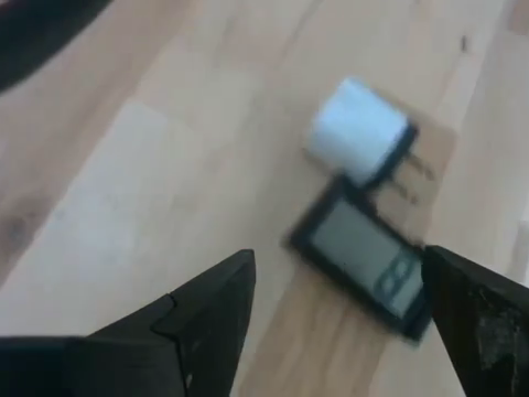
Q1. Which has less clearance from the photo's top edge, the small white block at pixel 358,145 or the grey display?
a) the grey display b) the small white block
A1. b

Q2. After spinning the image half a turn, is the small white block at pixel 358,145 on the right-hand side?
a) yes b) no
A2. b

